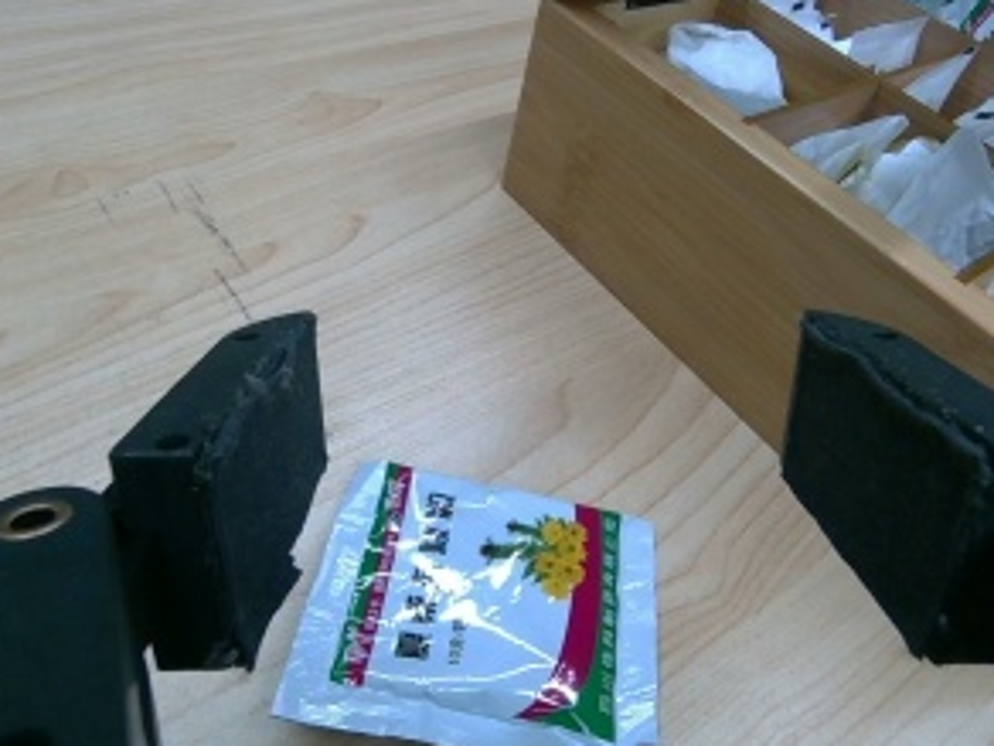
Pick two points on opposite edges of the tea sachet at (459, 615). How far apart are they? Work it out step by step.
Real span ≈ 8.1 cm
Edge pixels: (314, 586), (654, 655)
Span in the image = √((654 − 314)² + (655 − 586)²) = 347 px
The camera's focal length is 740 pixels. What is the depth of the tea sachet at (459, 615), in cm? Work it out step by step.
Depth = focal length × real span ÷ span in the image = 740 × 8.1 ÷ 347 = 17.3 cm
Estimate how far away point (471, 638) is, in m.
0.17
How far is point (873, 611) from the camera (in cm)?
19.8
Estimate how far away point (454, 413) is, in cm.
21.4
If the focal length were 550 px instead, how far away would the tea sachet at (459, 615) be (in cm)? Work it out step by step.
Depth = focal length × real span ÷ span in the image = 550 × 8.1 ÷ 347 = 12.8 cm
